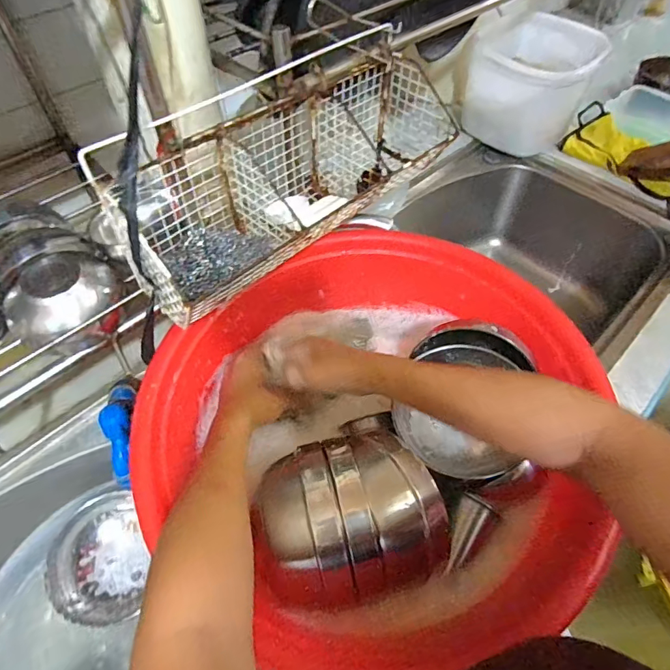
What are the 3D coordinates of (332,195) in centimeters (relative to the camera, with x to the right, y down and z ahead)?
(-0.3, -16.9, 54.4)

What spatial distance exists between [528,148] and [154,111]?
78.9 cm

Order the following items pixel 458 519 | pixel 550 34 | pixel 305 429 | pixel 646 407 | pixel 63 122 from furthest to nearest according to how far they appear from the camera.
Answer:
pixel 550 34
pixel 63 122
pixel 646 407
pixel 305 429
pixel 458 519

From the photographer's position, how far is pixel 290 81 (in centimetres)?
44.1

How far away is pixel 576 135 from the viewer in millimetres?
934

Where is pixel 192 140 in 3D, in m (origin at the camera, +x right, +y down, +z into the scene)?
(-0.125, -0.172, 0.396)

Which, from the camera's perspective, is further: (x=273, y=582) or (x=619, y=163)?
(x=619, y=163)

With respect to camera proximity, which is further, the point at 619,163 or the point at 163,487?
the point at 619,163

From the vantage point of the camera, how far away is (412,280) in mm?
594

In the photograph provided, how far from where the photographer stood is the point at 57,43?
614 millimetres

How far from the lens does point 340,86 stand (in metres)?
0.495

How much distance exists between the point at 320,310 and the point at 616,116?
112.3 centimetres

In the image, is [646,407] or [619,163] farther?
[619,163]

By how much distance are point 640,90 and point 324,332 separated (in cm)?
117.1

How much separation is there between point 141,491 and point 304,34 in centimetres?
44.1

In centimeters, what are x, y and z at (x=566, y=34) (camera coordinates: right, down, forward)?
(45.5, -59.1, 86.8)

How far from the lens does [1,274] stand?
0.460 metres

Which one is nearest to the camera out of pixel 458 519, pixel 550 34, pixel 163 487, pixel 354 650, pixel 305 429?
pixel 354 650

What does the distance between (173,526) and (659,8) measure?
235.8 cm

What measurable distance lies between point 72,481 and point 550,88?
1.124 meters

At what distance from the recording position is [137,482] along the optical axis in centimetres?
39.2

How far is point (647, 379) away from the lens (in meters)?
0.601

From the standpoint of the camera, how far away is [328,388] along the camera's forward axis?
1.502ft
